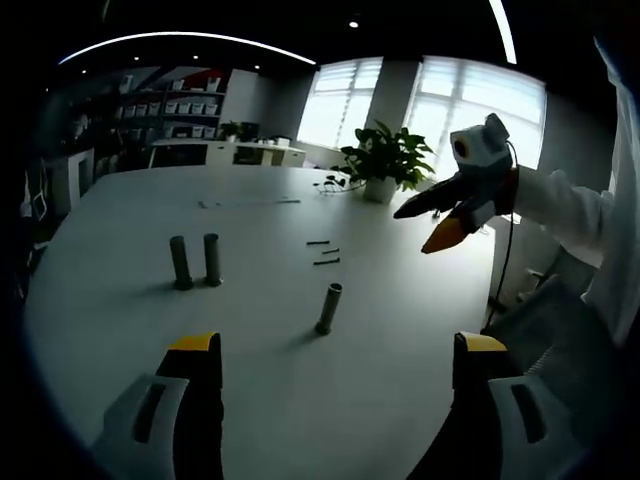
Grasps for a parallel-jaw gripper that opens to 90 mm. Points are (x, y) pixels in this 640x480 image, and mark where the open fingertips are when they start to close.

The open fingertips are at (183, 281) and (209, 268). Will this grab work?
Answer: No

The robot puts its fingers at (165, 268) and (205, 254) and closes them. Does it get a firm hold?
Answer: No

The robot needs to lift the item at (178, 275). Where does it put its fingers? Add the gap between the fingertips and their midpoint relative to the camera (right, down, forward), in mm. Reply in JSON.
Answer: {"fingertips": [[164, 265], [195, 259]], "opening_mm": 41, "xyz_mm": [-182, 21, 204]}

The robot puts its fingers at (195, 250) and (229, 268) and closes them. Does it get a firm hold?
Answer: Yes

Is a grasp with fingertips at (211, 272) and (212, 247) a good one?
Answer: Yes

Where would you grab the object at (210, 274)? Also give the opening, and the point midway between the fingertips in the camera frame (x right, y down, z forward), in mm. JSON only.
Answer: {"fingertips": [[196, 259], [228, 258]], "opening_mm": 42, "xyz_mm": [-149, 18, 230]}

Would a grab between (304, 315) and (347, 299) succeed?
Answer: Yes

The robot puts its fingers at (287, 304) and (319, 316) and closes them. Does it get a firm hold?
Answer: No

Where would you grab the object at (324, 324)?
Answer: [[313, 304], [345, 314]]

